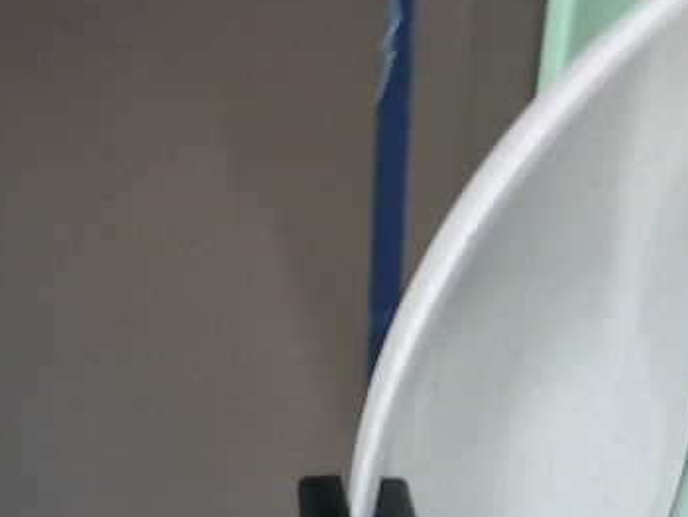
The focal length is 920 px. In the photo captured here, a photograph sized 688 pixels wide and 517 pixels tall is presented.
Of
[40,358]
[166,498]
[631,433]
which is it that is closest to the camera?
[631,433]

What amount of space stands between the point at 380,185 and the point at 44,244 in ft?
0.289

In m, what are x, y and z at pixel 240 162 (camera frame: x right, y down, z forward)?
(-0.025, -0.023, 0.225)

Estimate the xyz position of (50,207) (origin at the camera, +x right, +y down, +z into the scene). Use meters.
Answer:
(-0.067, -0.012, 0.207)

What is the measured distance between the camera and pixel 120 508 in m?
0.233

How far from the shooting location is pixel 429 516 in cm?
16.9

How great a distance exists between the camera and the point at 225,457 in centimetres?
24.3

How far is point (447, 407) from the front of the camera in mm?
166

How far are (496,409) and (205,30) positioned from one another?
0.109 meters

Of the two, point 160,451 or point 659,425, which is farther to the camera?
point 160,451

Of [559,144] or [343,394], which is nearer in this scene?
[559,144]

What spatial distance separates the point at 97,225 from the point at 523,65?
12.4 centimetres

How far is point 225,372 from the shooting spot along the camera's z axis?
0.237 metres

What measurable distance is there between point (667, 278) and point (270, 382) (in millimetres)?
106

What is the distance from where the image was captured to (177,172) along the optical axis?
0.218 m

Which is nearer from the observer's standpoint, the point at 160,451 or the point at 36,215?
the point at 36,215

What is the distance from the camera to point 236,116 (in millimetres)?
222

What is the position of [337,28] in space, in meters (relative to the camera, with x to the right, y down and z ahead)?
(-0.002, -0.056, 0.230)

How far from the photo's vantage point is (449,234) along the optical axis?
140mm

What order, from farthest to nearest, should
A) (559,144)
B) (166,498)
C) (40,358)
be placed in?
(166,498), (40,358), (559,144)

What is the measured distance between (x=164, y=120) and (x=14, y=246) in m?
0.045

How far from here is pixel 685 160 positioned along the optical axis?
0.574 feet

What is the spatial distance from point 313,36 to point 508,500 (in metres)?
0.118
